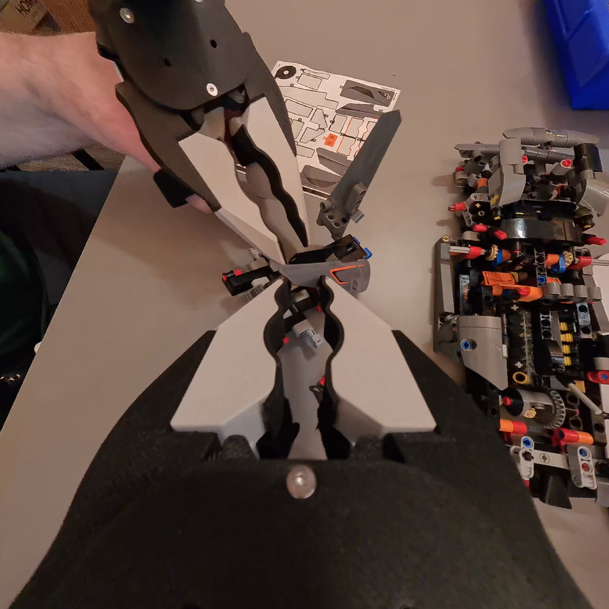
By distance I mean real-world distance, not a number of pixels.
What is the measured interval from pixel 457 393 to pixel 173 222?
27.3cm

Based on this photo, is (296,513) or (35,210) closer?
(296,513)

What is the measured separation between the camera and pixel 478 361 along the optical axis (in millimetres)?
164

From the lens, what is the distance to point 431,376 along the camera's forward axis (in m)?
0.076

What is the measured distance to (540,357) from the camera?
0.173 meters

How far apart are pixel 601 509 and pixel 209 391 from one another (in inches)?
11.03

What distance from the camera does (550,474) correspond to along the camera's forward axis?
0.521 feet

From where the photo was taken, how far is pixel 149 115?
13.7cm

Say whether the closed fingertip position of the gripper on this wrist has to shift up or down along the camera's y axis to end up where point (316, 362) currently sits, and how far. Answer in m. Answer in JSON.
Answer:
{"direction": "down", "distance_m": 0.063}

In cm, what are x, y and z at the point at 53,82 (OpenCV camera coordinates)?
(-15.4, -13.6, 15.6)

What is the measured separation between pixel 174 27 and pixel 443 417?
0.214 m

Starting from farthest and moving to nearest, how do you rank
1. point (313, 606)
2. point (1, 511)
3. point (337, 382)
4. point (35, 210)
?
point (35, 210) > point (1, 511) > point (337, 382) > point (313, 606)

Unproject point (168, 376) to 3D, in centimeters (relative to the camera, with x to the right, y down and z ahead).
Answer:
(-4.0, 2.1, 7.5)

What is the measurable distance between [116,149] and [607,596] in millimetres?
436

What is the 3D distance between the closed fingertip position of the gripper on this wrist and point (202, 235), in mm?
148

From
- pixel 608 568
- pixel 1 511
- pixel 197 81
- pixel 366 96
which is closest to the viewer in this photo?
pixel 197 81

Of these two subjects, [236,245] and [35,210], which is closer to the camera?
[236,245]

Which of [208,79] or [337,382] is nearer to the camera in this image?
[337,382]

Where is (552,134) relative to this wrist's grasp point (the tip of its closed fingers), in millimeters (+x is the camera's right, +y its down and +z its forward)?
(188, -115, 42)

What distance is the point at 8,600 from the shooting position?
7.01 inches

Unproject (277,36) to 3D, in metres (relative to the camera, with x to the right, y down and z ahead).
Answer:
(-0.033, -0.329, 0.313)

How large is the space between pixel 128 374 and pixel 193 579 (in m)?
0.223

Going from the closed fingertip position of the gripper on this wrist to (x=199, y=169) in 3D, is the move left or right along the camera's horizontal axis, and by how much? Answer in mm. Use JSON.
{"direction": "left", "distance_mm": 64}

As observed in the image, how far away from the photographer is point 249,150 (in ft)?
0.585

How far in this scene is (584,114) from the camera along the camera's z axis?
0.263 m

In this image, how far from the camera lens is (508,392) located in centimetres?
18.0

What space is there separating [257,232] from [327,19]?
13.31 inches
